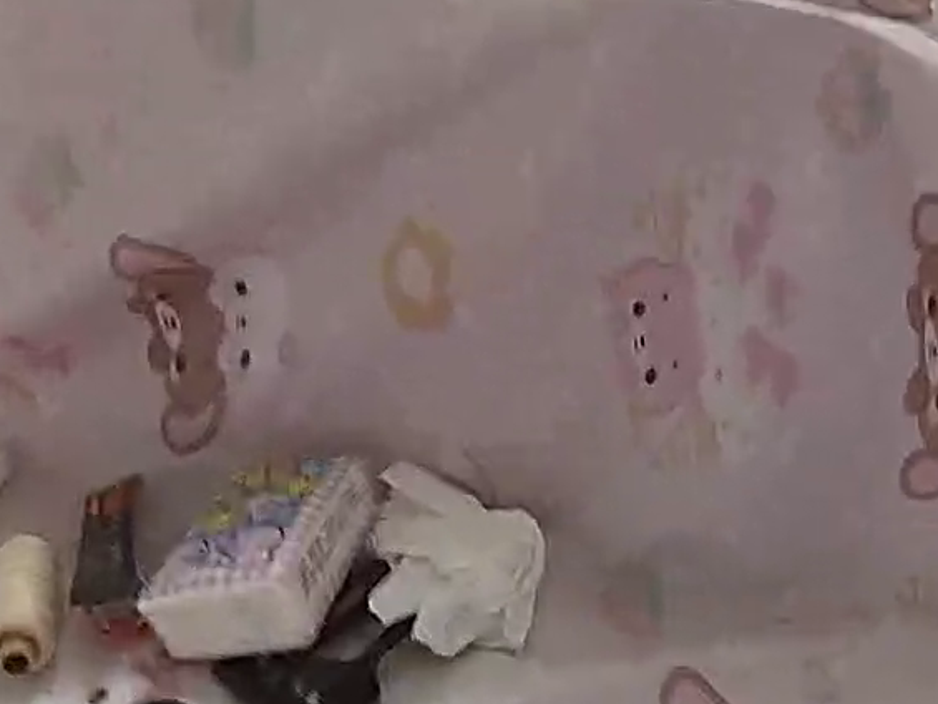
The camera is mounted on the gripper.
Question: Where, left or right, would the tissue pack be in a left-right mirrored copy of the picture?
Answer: right

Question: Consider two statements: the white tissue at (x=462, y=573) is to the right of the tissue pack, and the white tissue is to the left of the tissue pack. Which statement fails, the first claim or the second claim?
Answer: the second claim

